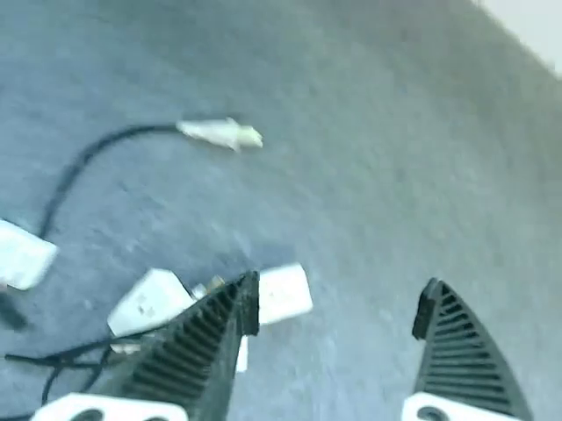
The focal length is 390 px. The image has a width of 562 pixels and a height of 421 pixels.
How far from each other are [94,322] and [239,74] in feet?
0.662

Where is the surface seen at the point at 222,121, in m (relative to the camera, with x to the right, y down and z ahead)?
(-0.051, -0.066, 0.291)

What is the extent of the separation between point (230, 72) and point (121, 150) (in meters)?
0.097

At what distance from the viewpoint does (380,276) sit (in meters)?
0.303

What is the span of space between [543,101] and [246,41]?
0.259 meters

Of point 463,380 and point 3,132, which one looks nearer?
point 463,380

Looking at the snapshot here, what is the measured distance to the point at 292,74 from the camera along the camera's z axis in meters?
0.304

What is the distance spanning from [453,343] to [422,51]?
293 mm

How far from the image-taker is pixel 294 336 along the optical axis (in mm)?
287

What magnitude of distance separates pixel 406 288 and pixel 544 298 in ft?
0.406

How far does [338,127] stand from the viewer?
12.10 inches

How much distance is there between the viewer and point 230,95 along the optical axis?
11.56 inches

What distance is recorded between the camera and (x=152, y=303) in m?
0.247

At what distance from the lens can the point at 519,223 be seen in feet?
1.083

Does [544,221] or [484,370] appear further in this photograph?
[544,221]

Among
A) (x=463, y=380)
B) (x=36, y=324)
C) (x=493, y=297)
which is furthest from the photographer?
(x=493, y=297)

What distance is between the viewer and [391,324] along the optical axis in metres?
0.302

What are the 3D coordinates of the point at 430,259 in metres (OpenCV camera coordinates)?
(0.109, 0.038, 0.312)

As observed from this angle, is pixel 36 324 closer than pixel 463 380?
No

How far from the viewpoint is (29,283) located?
0.260m

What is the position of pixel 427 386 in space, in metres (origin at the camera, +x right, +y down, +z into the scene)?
(0.028, 0.036, 0.081)

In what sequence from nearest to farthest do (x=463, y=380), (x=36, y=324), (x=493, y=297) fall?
(x=463, y=380)
(x=36, y=324)
(x=493, y=297)

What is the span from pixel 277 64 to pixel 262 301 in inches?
6.96
